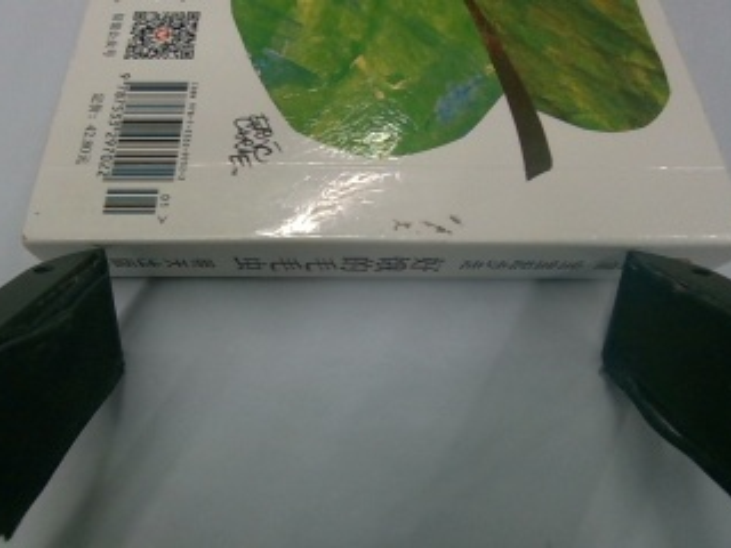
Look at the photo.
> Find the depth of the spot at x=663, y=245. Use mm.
Somewhere near 83 millimeters.
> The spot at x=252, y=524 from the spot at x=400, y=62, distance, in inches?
I'd say 3.4 inches.
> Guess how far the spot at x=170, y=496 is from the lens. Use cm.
That's 8.6 centimeters.
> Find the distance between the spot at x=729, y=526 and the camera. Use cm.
Maybe 9.1 centimeters.
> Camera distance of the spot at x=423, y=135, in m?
It's 0.086 meters away.
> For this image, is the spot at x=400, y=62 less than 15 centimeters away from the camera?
Yes
